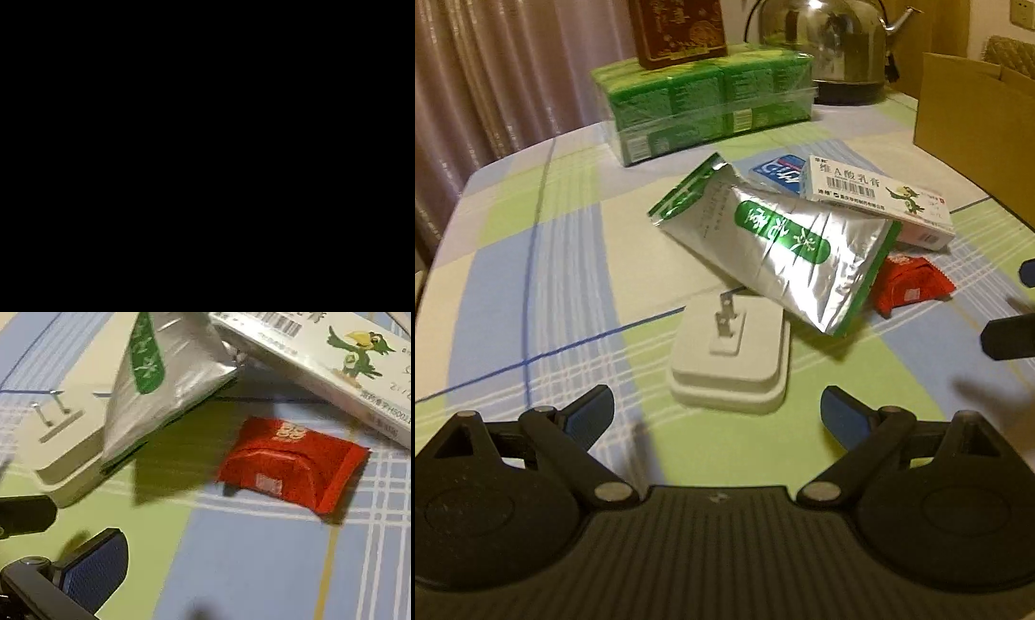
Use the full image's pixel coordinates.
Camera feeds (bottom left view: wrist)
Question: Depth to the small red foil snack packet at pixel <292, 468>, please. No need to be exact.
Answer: 207 mm.

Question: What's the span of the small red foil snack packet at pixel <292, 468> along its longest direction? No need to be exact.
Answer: 59 mm.

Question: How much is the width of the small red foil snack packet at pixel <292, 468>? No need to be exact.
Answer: 35 mm.

